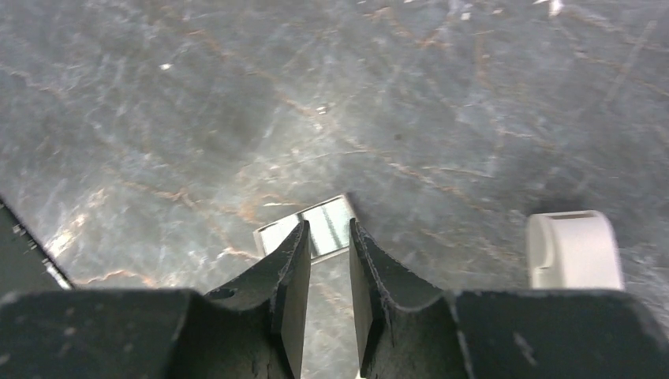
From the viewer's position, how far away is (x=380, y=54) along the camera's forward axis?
0.187m

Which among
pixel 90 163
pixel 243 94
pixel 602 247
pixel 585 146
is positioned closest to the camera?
pixel 602 247

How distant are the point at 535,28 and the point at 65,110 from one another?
0.960 ft

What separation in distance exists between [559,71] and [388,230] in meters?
0.119

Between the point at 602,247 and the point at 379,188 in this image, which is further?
the point at 379,188

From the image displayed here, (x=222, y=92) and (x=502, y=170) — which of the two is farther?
(x=222, y=92)

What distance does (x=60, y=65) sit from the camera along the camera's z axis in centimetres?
22.9

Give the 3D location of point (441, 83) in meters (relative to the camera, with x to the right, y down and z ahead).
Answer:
(0.058, -0.057, 0.181)

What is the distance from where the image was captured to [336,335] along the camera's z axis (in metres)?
0.203

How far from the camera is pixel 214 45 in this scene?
206 mm

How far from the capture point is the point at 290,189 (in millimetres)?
203

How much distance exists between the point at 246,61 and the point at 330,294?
148 millimetres

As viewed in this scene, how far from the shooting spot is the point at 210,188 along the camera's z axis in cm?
21.3

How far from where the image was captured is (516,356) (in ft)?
0.099

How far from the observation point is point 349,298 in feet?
0.657

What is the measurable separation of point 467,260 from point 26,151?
0.996 ft

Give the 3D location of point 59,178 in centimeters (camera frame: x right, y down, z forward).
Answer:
(-19.1, -0.9, 23.6)

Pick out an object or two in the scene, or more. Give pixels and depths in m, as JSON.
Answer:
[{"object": "strip", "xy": [330, 227], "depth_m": 0.198}]
